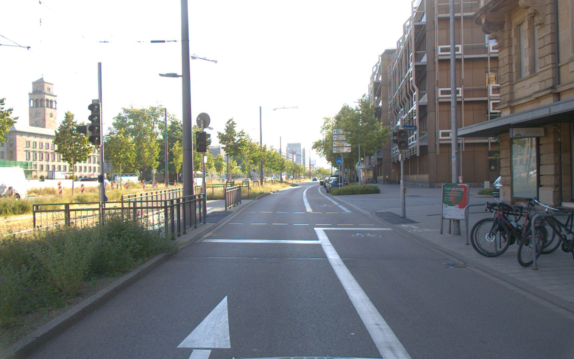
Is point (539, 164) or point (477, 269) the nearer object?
point (477, 269)

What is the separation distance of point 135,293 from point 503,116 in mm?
16069

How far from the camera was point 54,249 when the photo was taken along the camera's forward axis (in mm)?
6465

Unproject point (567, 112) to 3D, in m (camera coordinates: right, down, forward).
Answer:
(8.93, -2.02, 15.42)

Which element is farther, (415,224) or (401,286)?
(415,224)

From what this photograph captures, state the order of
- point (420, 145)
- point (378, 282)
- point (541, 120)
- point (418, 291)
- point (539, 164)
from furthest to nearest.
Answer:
point (420, 145)
point (539, 164)
point (541, 120)
point (378, 282)
point (418, 291)

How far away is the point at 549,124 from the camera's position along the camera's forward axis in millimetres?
18056

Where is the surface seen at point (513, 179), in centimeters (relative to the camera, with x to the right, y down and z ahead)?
(979, -1, 2094)

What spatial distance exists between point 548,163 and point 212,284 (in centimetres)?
1602

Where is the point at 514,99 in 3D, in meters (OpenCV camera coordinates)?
(9.74, -3.26, 20.75)

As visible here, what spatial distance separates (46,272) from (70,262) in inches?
40.3

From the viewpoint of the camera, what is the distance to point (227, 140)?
34.2 metres

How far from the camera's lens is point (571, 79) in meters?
17.3

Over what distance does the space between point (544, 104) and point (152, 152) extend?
43.1m

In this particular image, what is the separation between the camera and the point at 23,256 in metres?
6.79

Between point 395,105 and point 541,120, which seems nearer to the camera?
point 541,120

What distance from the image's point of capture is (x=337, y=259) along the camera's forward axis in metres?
9.04

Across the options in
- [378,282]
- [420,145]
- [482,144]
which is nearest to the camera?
[378,282]

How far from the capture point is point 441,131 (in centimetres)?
4939

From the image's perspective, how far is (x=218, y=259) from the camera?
29.3 ft

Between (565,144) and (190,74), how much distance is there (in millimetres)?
13678

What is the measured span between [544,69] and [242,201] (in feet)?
54.3

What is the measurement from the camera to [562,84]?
57.0 feet
